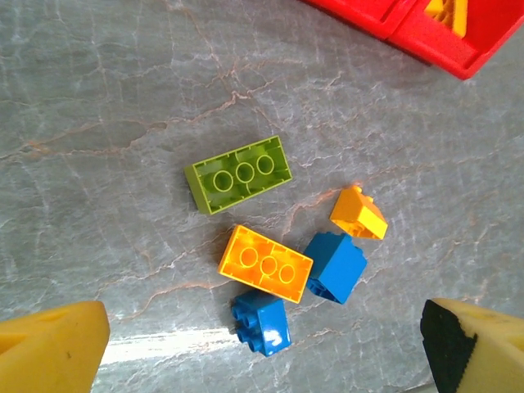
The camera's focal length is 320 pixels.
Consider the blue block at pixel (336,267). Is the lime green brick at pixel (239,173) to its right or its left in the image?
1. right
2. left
2. left

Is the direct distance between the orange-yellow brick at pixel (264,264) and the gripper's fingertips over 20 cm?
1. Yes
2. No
2. No

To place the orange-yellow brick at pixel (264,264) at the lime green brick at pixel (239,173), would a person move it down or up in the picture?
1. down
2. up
2. up

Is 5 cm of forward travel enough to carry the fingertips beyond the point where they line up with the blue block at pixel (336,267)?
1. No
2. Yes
1. No

